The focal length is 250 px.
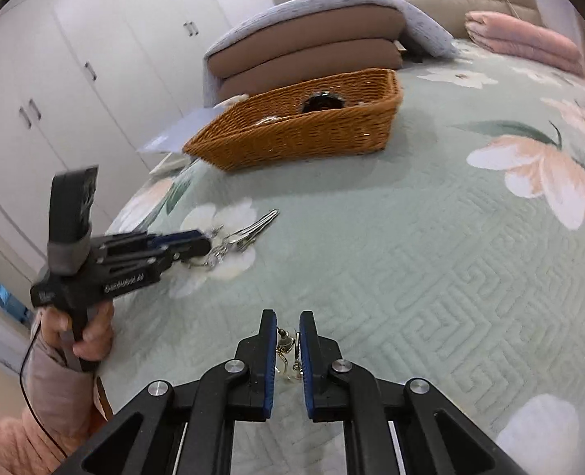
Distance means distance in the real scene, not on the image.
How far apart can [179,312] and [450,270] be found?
212 mm

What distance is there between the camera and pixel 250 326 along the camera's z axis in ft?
0.53

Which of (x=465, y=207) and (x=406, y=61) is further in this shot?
(x=406, y=61)

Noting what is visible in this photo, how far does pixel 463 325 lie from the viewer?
110 mm

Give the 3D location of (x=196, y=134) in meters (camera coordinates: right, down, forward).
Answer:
(-0.144, -0.159, 0.340)

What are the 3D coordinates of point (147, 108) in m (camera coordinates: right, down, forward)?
(-0.806, -0.743, 1.111)

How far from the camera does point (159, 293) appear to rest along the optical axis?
22.4cm

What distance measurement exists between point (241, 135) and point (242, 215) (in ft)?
0.30

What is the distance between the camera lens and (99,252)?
0.606 feet

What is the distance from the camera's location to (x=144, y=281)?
16.7 cm

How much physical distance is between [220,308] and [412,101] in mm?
399

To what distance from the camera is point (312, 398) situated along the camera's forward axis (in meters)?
0.07

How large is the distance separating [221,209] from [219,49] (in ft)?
2.27

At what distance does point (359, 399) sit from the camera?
59mm

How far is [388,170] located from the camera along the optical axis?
22.5 cm

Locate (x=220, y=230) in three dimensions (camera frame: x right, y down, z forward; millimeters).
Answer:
(-74, -8, 254)

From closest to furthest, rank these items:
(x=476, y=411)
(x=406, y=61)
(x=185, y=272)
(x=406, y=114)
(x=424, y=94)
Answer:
(x=476, y=411) → (x=185, y=272) → (x=406, y=114) → (x=424, y=94) → (x=406, y=61)

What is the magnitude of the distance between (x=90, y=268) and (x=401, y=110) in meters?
0.42

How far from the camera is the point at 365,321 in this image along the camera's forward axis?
0.448 ft

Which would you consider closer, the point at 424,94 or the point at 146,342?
the point at 146,342

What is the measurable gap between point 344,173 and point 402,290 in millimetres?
143

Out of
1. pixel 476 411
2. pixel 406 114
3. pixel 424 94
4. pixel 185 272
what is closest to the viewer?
pixel 476 411

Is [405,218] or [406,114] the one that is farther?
[406,114]
